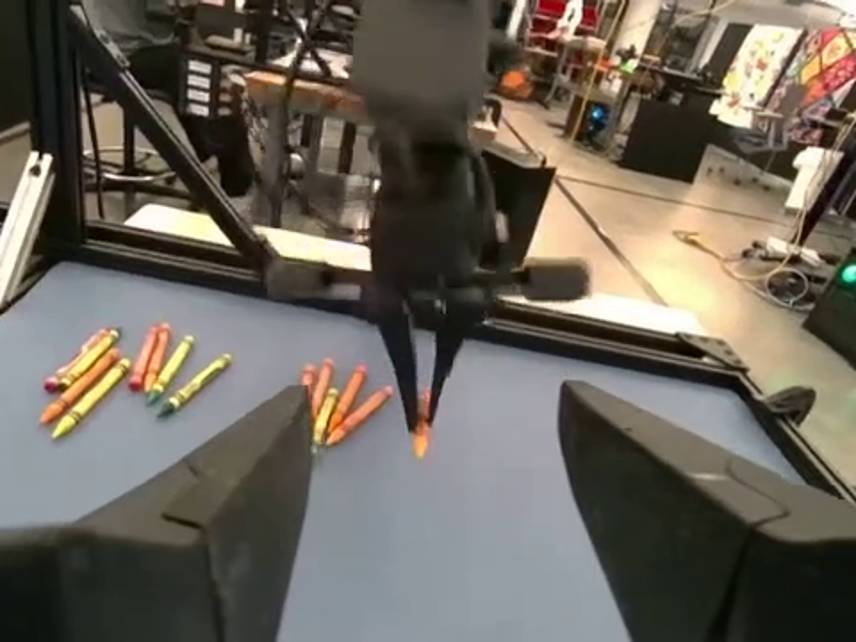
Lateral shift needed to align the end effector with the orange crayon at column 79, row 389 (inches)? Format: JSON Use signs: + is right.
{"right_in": -9.0}
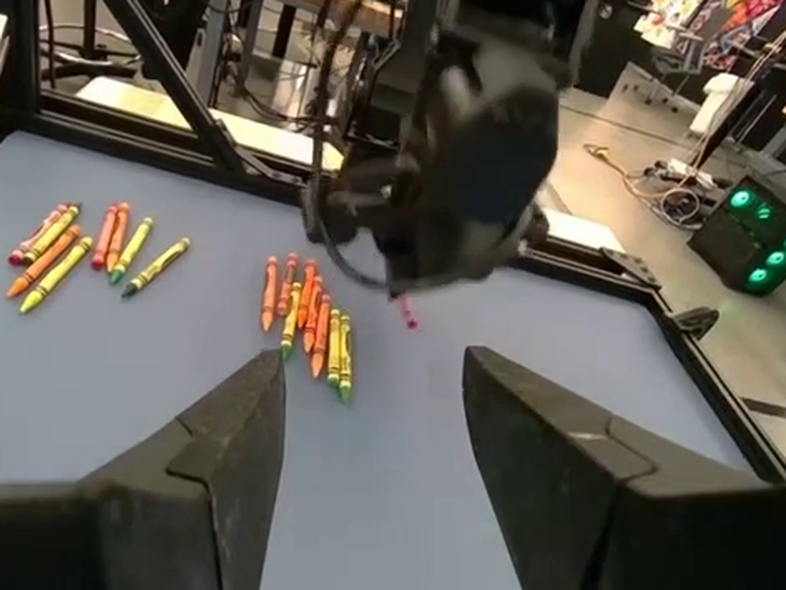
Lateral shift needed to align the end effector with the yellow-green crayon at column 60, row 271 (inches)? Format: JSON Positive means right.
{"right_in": -7.9}
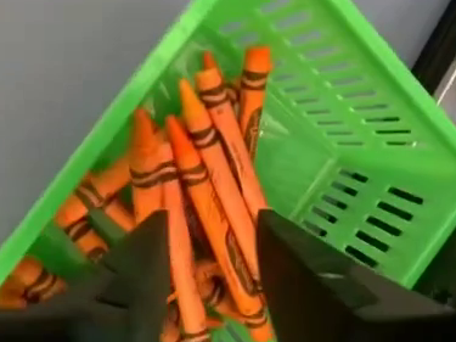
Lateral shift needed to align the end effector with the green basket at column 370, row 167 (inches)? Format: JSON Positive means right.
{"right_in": 2.7}
